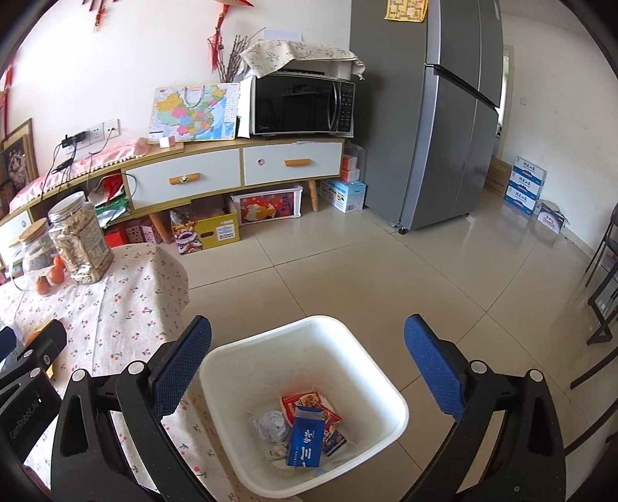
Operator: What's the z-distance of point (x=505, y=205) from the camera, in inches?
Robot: 71.9 inches
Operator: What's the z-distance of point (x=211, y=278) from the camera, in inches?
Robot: 31.4 inches
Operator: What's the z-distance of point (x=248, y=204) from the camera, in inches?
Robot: 41.7 inches
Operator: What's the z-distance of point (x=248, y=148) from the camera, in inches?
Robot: 34.3 inches
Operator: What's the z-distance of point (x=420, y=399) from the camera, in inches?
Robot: 18.6 inches
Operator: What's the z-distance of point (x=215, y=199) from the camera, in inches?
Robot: 43.9 inches
